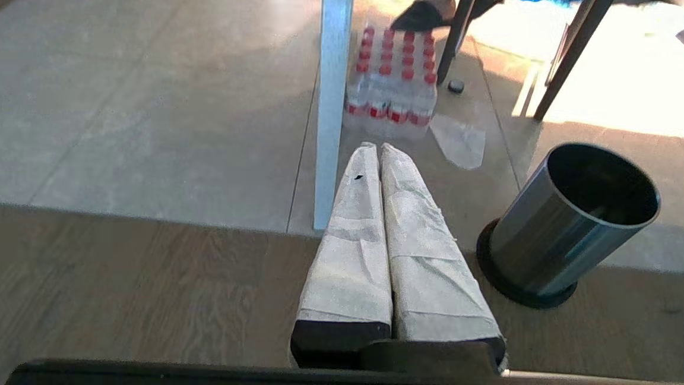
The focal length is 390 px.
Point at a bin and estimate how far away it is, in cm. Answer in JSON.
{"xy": [592, 192], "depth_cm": 79.4}
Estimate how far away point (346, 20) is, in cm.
53.7
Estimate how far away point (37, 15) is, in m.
1.445
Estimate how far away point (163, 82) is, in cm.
124.5
